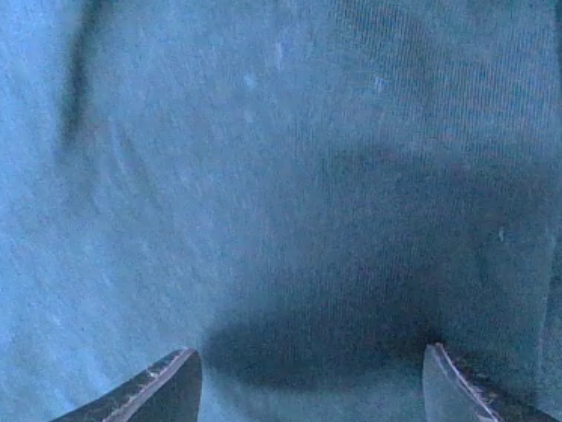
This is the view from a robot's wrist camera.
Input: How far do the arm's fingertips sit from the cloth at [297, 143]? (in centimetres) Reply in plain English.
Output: The gap is 5.3 centimetres.
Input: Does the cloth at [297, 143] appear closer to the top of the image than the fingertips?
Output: Yes.
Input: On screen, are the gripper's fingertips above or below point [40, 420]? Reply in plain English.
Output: The gripper's fingertips appear above point [40, 420] in the picture.
